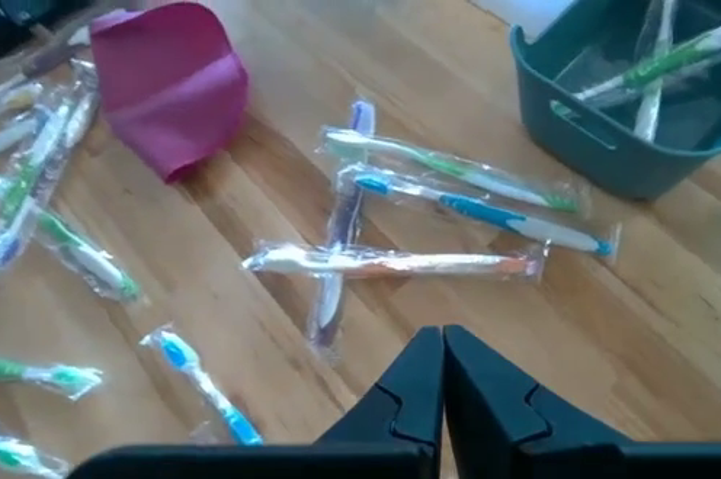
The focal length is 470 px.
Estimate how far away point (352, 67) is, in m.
0.395
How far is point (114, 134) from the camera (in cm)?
40.1
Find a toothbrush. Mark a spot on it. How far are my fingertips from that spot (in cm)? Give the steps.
Where the fingertips would meet: pixel (449, 341), depth: about 10.9 cm
Toothbrush: pixel (385, 183), depth: about 33.2 cm
Ahead = object depth - fingertip depth = 33.2 - 10.9 = 22.3 cm
Right of the fingertips: about -2.3 cm
Down from the fingertips: about -7.3 cm
Distance = sqrt(ahead^2 + right^2 + down^2) = sqrt(22.3^2 + (-2.3)^2 + (-7.3)^2) = 23.6 cm
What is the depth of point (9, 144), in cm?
40.3
